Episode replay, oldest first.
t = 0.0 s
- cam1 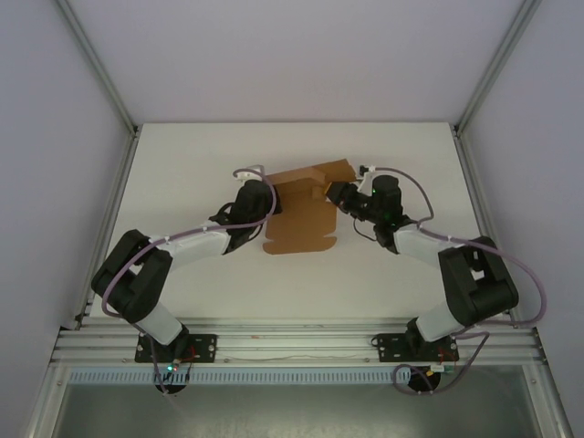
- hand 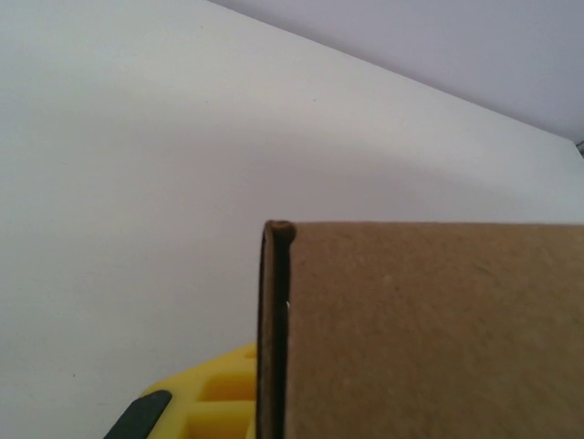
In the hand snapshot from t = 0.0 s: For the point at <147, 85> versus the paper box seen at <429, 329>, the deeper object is the point at <147, 85>.
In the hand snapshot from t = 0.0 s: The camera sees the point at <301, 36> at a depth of 0.418 m.
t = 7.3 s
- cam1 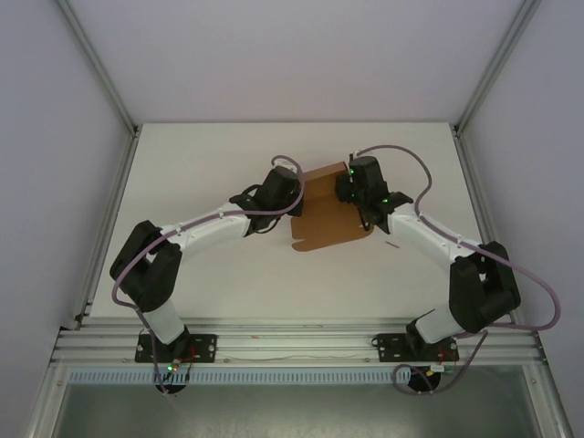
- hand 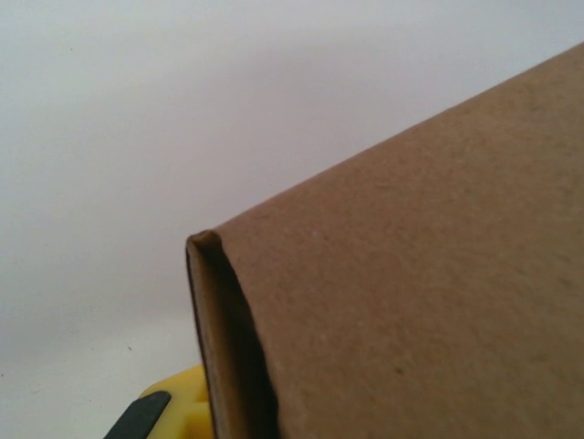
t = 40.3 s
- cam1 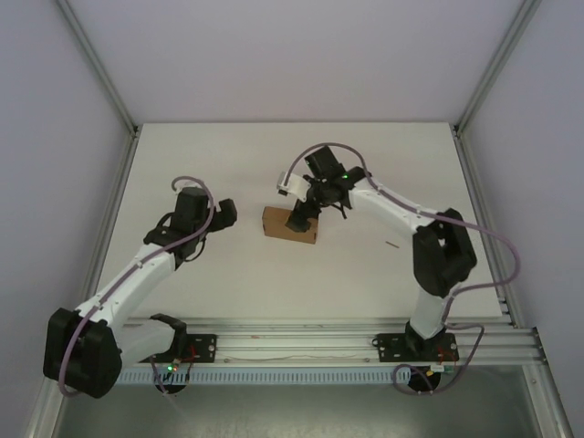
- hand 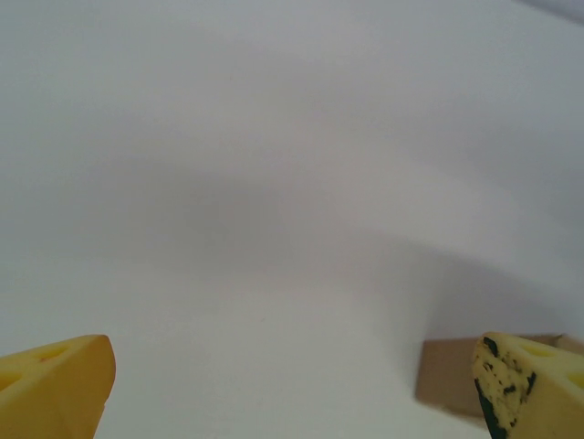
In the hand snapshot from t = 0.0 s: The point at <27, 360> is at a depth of 0.168 m.
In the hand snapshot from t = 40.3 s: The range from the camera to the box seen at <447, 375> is 0.246 m.
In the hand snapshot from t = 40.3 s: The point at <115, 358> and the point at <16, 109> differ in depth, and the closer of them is the point at <115, 358>.
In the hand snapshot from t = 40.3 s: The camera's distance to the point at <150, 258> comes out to 0.224 m.
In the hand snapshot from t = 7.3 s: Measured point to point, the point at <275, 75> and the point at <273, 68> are 0.008 m apart.
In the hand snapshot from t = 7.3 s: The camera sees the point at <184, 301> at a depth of 0.212 m.
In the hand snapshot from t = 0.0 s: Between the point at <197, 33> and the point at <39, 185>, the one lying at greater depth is the point at <197, 33>.
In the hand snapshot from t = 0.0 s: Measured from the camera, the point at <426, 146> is 0.409 m away.
